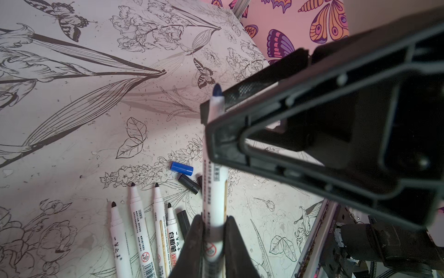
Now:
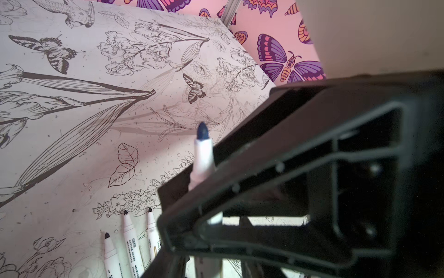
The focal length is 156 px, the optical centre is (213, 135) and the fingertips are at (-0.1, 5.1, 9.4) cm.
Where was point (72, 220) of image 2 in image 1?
[79, 185]
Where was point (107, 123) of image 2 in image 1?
[117, 96]
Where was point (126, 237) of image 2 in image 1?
[132, 208]
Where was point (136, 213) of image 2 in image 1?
[143, 187]
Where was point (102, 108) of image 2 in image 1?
[113, 80]
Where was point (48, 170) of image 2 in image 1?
[56, 134]
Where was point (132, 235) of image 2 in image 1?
[139, 206]
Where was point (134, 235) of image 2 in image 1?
[141, 207]
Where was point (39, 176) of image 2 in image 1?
[47, 139]
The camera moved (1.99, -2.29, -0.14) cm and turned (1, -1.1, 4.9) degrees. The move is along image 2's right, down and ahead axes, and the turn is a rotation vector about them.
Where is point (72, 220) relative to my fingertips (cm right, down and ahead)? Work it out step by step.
Same point in image 1: (79, 185)
Lens distortion: small, but non-square pixels can throw off triangulation
Estimated depth ~ 18.5 cm
Right of the camera ~ -16.7 cm
Down from the camera ~ 9.4 cm
From the fingertips = (right, down, depth) - fingertips = (-16.7, 9.4, 18.5) - (-0.1, 5.1, 9.4) = (-16.6, 4.3, 9.1) cm
Is that point where the fingertips would close? no
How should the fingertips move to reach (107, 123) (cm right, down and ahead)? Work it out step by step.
Same point in image 1: (117, 96)
Lens distortion: small, but non-square pixels can throw off triangulation
Estimated depth ~ 25.5 cm
Right of the camera ~ -17.2 cm
Down from the camera ~ -1.8 cm
From the fingertips = (right, down, depth) - fingertips = (-17.2, -1.8, 25.5) - (-0.1, 5.1, 9.4) = (-17.1, -6.9, 16.1) cm
Is that point where the fingertips would close? no
